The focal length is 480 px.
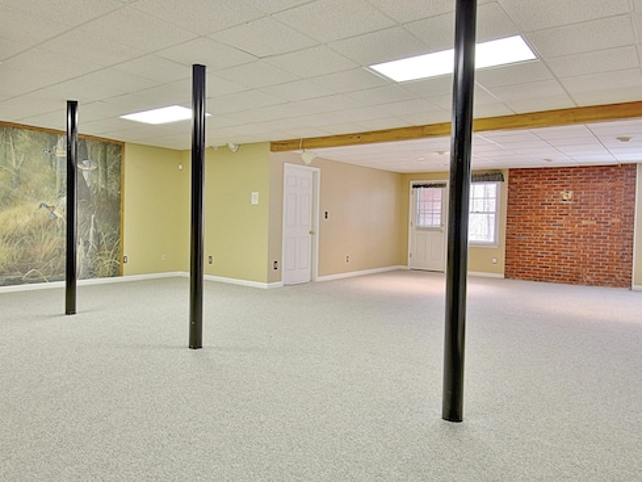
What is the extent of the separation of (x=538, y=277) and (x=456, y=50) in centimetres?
823

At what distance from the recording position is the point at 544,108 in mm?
5049

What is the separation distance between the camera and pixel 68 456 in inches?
84.5

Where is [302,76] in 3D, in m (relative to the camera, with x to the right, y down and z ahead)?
(-0.16, -1.37, 3.96)

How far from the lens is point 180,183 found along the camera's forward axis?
862 centimetres

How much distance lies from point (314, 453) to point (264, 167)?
571 centimetres

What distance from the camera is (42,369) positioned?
3286 mm

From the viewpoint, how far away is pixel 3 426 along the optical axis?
2.41 meters

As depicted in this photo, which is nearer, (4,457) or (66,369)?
(4,457)

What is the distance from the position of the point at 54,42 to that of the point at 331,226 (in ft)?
20.2

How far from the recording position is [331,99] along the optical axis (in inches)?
186

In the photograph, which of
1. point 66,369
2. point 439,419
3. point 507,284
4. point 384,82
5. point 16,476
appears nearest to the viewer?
point 16,476

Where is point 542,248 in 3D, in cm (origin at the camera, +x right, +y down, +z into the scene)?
(439, 15, 978)

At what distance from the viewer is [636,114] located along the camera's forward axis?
4.68 meters

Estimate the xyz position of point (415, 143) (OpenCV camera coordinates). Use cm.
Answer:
(135, -140, 693)

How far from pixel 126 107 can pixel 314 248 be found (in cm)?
426

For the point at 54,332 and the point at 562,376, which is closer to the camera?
the point at 562,376

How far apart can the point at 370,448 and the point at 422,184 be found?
364 inches

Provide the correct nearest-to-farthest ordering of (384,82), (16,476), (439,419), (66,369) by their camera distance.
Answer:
(16,476), (439,419), (66,369), (384,82)

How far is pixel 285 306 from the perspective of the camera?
6.00 meters

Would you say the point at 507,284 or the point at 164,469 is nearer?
the point at 164,469

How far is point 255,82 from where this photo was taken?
163 inches

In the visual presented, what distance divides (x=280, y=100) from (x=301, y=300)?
2843mm
